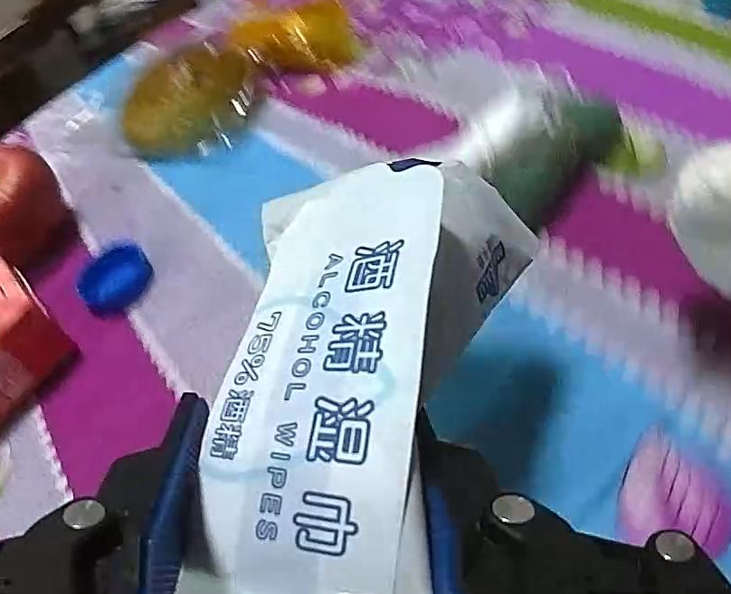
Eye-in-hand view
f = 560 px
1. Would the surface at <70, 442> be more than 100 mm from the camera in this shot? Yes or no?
yes
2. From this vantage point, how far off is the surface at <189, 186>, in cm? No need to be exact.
Looks like 30 cm.
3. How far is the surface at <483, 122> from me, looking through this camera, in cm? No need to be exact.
Roughly 24 cm.
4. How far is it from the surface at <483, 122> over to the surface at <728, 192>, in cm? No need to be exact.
Estimated: 14 cm.
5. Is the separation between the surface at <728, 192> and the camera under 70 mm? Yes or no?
no
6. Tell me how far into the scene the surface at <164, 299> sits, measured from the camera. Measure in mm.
247 mm from the camera.
